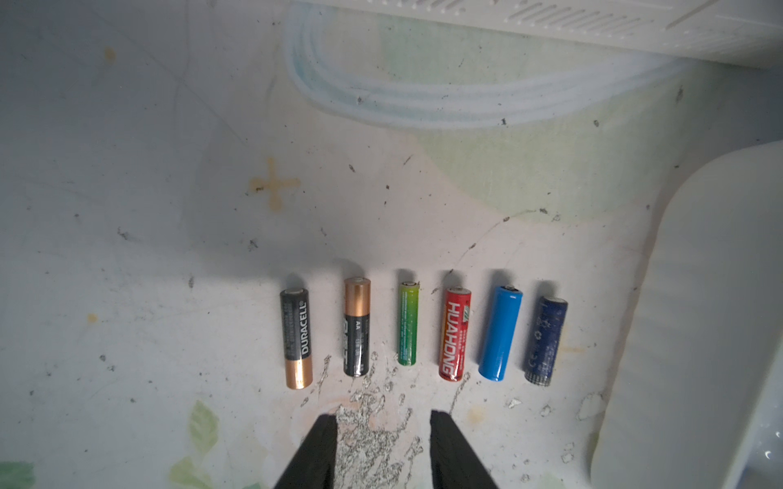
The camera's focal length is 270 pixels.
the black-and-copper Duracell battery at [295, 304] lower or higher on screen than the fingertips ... higher
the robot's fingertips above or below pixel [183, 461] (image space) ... above
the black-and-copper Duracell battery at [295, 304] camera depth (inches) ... 5
